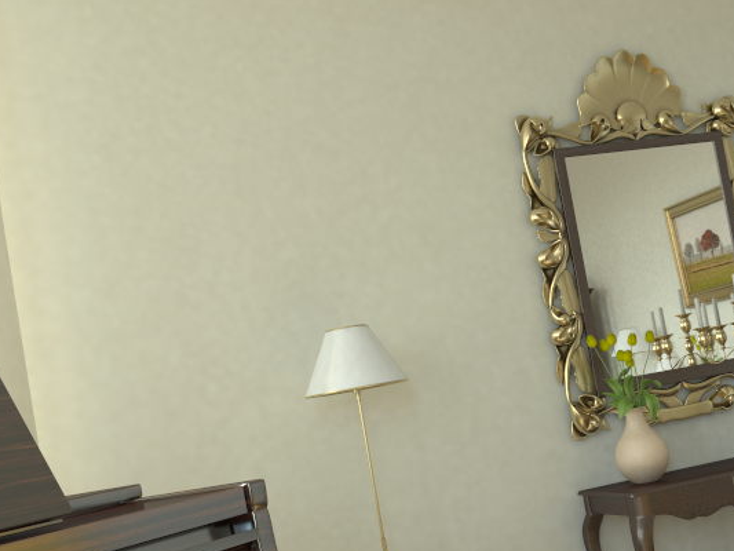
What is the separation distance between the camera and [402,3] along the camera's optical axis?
198 inches

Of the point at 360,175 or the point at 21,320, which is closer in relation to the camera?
the point at 21,320

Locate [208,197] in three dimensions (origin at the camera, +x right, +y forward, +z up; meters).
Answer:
(-0.60, 4.72, 0.29)

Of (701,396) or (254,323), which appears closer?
(254,323)

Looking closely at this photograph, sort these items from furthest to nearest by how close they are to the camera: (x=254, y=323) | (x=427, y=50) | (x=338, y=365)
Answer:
(x=427, y=50) > (x=254, y=323) > (x=338, y=365)

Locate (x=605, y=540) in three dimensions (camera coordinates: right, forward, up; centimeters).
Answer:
(98, 492, -109)

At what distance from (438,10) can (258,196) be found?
1108mm

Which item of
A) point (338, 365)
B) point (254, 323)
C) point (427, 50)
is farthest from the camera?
point (427, 50)

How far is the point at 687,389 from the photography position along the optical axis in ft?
16.6

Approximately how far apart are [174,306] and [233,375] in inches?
13.3

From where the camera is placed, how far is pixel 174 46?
4.77 meters

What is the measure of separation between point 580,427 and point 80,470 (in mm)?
1945

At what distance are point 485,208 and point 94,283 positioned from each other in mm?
1570

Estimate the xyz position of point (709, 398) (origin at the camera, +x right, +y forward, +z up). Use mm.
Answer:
(1469, 5123, -527)

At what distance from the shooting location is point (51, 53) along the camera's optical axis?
15.3 ft

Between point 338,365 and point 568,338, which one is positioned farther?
point 568,338

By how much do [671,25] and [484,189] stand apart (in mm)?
1198

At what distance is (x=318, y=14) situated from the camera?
4.94m

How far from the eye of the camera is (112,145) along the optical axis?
183 inches

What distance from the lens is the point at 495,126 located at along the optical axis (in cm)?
507

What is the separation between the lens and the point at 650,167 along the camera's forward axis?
5171 millimetres

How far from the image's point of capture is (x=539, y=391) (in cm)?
494

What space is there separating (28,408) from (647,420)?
2455 millimetres
